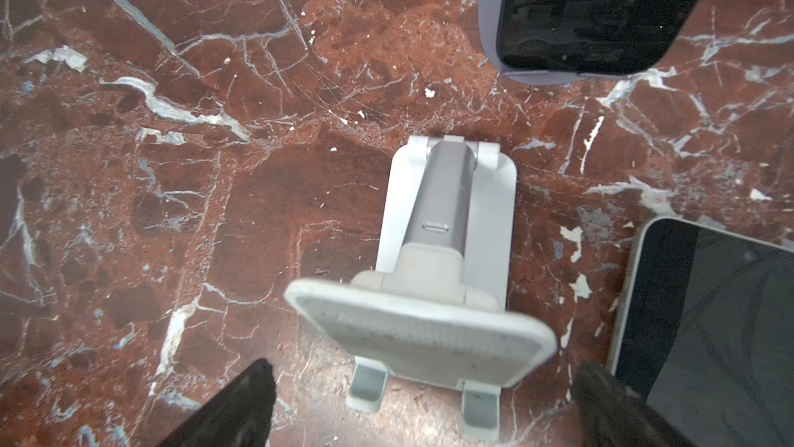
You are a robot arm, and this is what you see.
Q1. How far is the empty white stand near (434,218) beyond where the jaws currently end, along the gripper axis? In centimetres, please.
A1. 3.3 cm

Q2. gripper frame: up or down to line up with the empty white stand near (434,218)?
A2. up

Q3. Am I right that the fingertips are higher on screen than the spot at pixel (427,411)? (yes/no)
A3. yes

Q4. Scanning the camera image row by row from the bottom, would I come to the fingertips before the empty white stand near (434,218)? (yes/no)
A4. yes

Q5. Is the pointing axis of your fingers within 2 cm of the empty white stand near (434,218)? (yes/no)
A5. no

